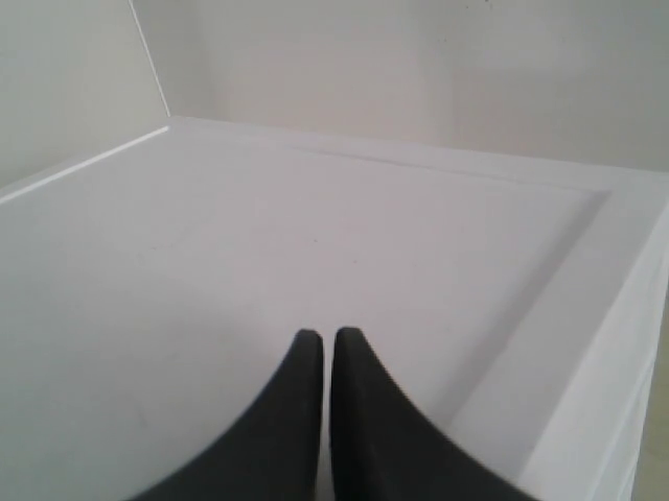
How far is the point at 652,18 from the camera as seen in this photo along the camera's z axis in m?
0.357

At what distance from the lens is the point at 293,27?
0.615 metres

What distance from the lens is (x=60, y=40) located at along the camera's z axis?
0.777 meters

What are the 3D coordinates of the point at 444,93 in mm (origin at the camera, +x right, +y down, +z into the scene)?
(109, -132, 506)

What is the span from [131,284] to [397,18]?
403 millimetres

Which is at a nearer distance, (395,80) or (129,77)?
(395,80)

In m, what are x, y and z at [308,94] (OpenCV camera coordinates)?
(-0.031, -0.169, 0.648)

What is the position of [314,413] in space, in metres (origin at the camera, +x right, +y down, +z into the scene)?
(-0.003, 0.030, 0.082)

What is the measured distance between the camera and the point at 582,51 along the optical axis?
0.399 meters

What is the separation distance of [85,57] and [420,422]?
0.885 metres

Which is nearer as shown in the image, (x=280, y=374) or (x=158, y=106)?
(x=280, y=374)

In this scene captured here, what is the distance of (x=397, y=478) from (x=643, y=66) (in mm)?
407

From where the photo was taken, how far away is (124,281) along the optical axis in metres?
0.206

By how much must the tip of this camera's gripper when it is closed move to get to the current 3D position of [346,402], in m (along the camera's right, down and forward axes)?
(0.003, -0.003, -0.033)

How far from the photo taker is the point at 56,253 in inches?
9.25

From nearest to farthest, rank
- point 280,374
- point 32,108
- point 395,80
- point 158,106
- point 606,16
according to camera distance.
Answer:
point 280,374 < point 606,16 < point 395,80 < point 32,108 < point 158,106

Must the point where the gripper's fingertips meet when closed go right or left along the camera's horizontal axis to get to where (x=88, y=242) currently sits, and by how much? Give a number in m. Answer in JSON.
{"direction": "left", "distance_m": 0.112}

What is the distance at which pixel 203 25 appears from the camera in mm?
743

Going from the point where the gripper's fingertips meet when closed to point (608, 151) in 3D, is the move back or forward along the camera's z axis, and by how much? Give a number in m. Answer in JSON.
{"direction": "forward", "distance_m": 0.302}

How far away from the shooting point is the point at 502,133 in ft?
1.579

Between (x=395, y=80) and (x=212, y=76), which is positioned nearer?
(x=395, y=80)

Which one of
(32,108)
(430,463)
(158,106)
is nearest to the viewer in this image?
(430,463)

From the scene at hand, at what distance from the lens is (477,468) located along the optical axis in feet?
0.219

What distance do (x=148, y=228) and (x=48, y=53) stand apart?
0.673m

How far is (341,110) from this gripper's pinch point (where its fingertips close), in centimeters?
53.0

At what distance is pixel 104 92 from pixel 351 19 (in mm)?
491

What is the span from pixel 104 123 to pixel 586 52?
72.8cm
